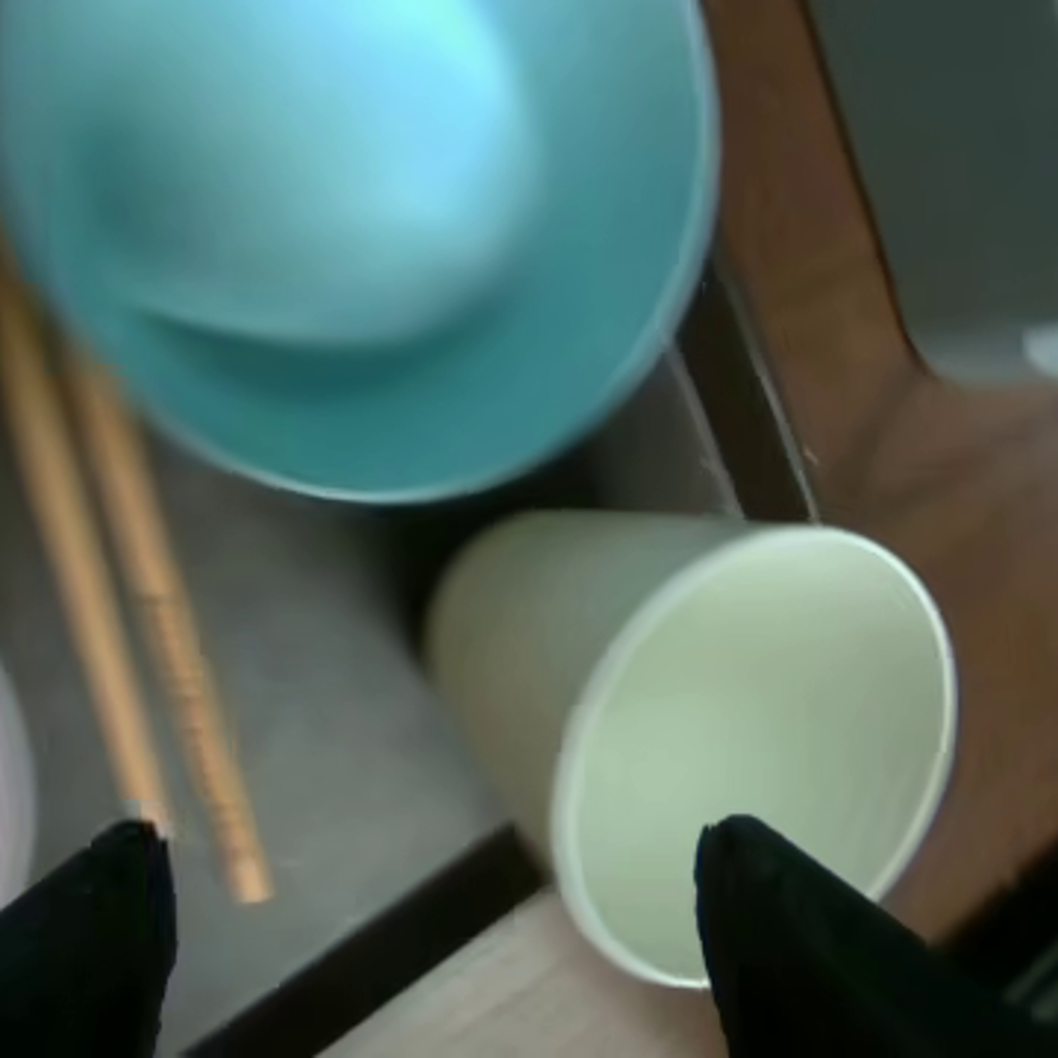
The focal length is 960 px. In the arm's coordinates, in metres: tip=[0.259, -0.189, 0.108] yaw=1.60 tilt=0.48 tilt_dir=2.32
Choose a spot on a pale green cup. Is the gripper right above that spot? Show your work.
Pale green cup: pixel (750, 739)
Spot straight below the gripper: (225, 615)
Offset right in the picture ≈ 0.092 m
Offset up in the picture ≈ -0.020 m
Picture right, in the arm's axes = (cos(yaw), sin(yaw)) = (cos(1.60), sin(1.60)) = (-0.029, 1.000)
Picture up, in the arm's axes = (-sin(yaw), cos(yaw)) = (-1.000, -0.029)
Move = offset right × picture right + offset up × picture up = 0.092 × (-0.029, 1.000) + (-0.020) × (-1.000, -0.029) = (0.017, 0.093) m
New position = tip + move = (0.259, -0.189) + (0.017, 0.093) = (0.276, -0.096) m
Distance to move = √(0.017² + 0.093²) = 0.095 m
Lined up (within 0.02 m)? 0.095 ≥ 0.02, so no
